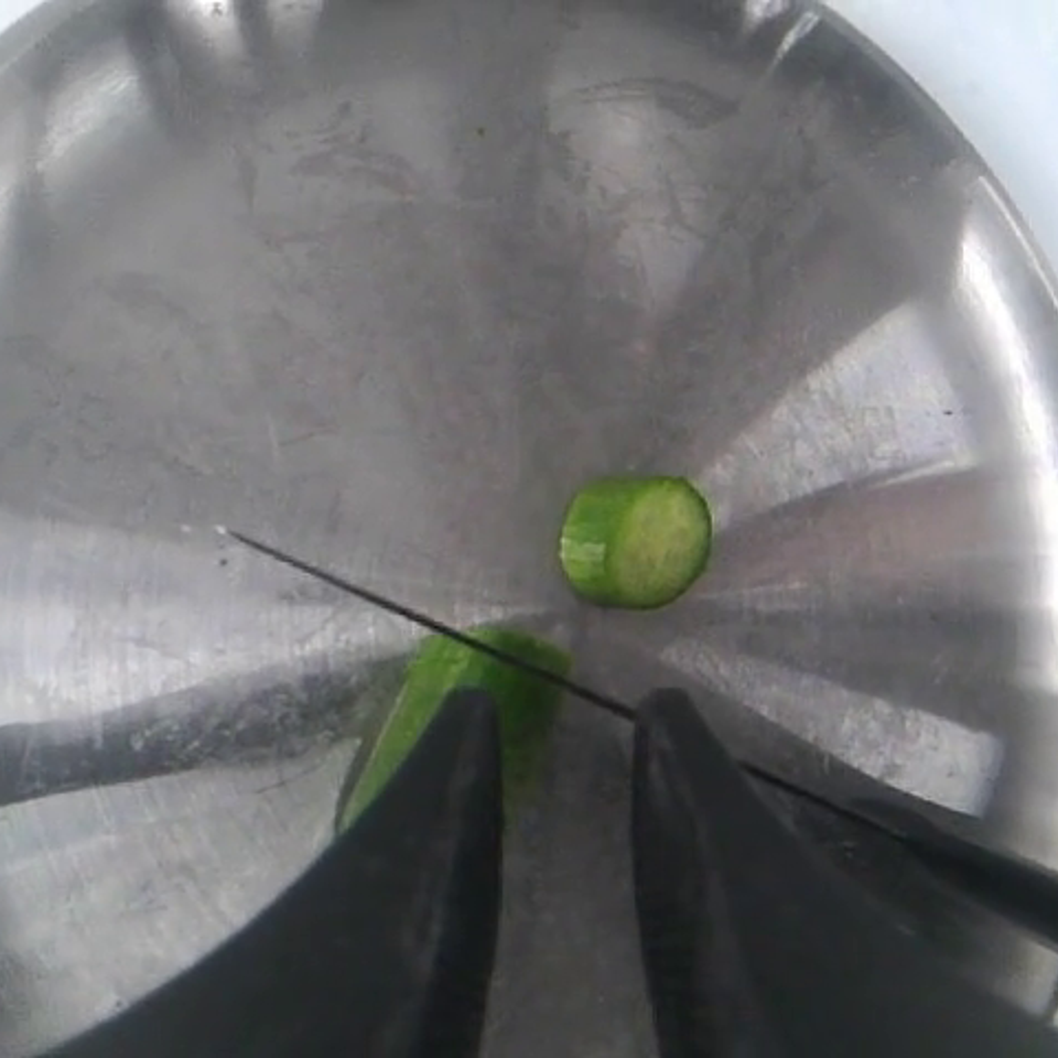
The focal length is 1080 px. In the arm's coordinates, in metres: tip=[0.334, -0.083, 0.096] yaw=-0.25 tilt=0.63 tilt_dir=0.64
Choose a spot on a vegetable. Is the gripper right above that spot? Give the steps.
Vegetable: pixel (635, 541)
Where the gripper would land: (417, 720)
Error right in the image ≈ 0.033 m
Error up in the image ≈ 0.028 m
Image right, in the arm's axes = (cos(yaw), sin(yaw)) = (cos(-0.25), sin(-0.25)) = (0.969, -0.247)
Image up, in the arm's axes = (-sin(yaw), cos(yaw)) = (0.247, 0.969)
Move = error right × image right + error up × image up = 0.033 × (0.969, -0.247) + 0.028 × (0.247, 0.969) = (0.039, 0.019) m
Target = tip + move = (0.334, -0.083) + (0.039, 0.019) = (0.373, -0.064) m
Length of the move = √(0.039² + 0.019²) = 0.043 m
Lined up (within 0.02 m)? 0.043 ≥ 0.02, so no
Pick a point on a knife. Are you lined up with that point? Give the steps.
Knife: pixel (406, 611)
Where the gripper would land: (417, 720)
Error right in the image ≈ -0.002 m
Error up in the image ≈ 0.017 m
Image right, in the arm's axes = (cos(yaw), sin(yaw)) = (cos(-0.25), sin(-0.25)) = (0.969, -0.247)
Image up, in the arm's axes = (-sin(yaw), cos(yaw)) = (0.247, 0.969)
Move = error right × image right + error up × image up = -0.002 × (0.969, -0.247) + 0.017 × (0.247, 0.969) = (0.002, 0.017) m
Target = tip + move = (0.334, -0.083) + (0.002, 0.017) = (0.336, -0.066) m
Length of the move = √(0.002² + 0.017²) = 0.017 m
Lined up (within 0.02 m)? 0.017 < 0.02, so yes
